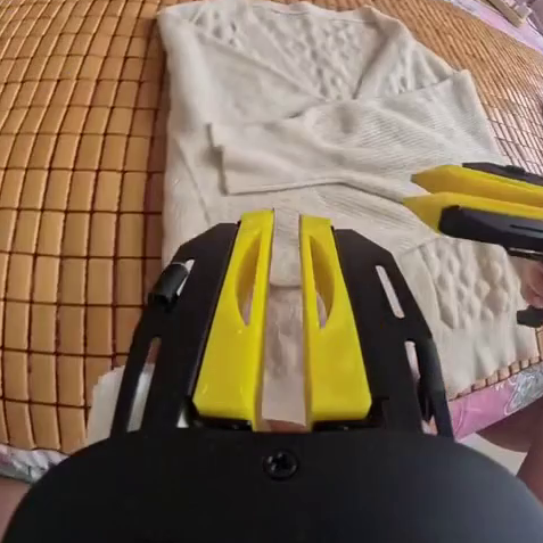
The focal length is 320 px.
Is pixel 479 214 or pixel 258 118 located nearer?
pixel 479 214

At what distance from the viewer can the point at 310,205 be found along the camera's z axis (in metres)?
0.284

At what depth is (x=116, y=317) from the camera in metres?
0.234

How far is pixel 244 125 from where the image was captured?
29.0cm

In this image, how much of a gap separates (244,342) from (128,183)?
0.763 ft

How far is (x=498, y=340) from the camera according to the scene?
301 mm

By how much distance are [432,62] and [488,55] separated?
0.283 metres

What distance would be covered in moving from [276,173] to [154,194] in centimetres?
11.0

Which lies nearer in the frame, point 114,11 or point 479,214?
point 479,214

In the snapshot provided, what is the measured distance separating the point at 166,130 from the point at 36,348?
0.222 m

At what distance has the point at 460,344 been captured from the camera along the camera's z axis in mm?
289

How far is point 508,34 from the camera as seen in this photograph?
0.596 meters

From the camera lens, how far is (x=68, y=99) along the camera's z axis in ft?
0.852

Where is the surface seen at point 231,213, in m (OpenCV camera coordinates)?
(-0.034, -0.047, 0.264)

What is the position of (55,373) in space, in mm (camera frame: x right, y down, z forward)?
(-163, 83, 212)

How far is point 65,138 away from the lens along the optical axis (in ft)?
0.815

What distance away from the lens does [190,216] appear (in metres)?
0.254

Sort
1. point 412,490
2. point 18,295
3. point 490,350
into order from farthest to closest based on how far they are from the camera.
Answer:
point 490,350
point 18,295
point 412,490

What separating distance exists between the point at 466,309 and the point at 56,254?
38.4 cm

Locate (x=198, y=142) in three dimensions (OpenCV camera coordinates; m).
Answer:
(-0.068, -0.114, 0.272)

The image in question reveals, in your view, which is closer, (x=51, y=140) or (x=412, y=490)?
(x=412, y=490)

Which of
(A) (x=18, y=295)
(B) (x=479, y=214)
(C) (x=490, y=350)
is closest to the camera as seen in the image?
(B) (x=479, y=214)

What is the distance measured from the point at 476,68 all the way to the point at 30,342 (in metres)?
0.780
